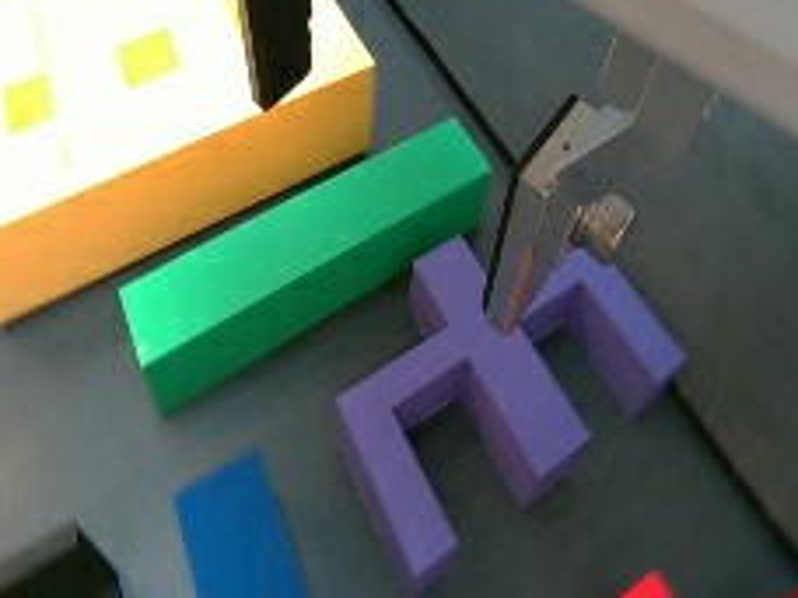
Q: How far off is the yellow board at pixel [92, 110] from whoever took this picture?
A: ~29.3cm.
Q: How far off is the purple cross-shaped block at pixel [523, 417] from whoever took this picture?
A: ~24.5cm.
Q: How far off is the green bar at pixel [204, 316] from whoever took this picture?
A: ~25.6cm.
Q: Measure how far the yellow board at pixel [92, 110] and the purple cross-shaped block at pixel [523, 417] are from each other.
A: ~25.1cm.
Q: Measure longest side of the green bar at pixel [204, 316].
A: ~19.7cm.
